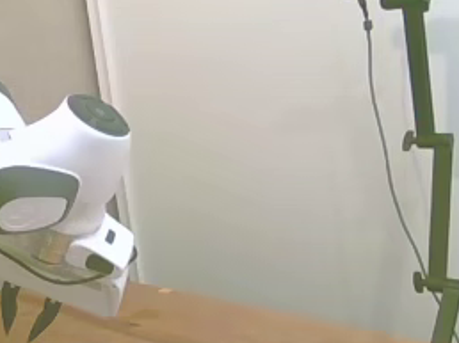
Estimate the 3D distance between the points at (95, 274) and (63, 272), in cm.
4.5
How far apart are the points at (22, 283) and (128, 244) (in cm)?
13.6
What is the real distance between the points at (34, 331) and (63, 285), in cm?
9.9
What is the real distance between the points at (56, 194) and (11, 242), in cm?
15.3
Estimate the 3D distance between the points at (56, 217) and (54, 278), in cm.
14.3
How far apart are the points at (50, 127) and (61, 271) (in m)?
0.20
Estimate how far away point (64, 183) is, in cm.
65.9
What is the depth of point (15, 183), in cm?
62.8
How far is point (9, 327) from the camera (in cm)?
86.7
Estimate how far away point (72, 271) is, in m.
0.79
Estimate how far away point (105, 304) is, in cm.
80.7
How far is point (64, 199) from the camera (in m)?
0.67
